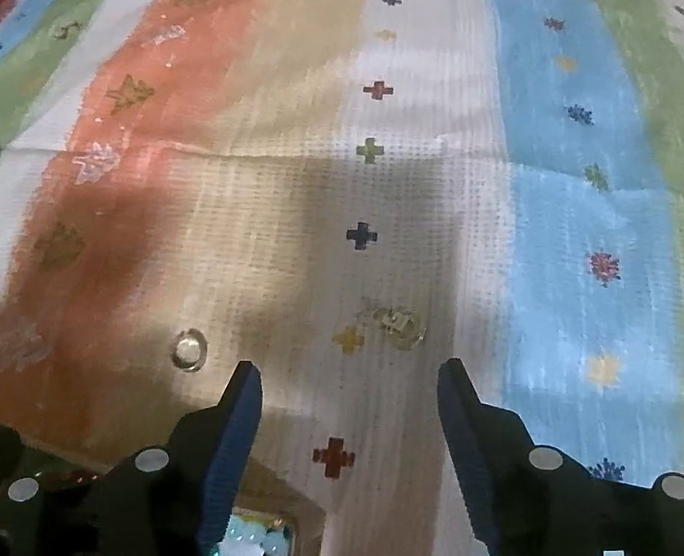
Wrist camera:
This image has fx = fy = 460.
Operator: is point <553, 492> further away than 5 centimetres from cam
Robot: yes
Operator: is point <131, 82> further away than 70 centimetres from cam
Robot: no
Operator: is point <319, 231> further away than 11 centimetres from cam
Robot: yes
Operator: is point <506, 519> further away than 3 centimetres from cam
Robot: yes
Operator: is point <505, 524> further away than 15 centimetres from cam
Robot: no
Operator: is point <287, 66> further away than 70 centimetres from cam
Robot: no
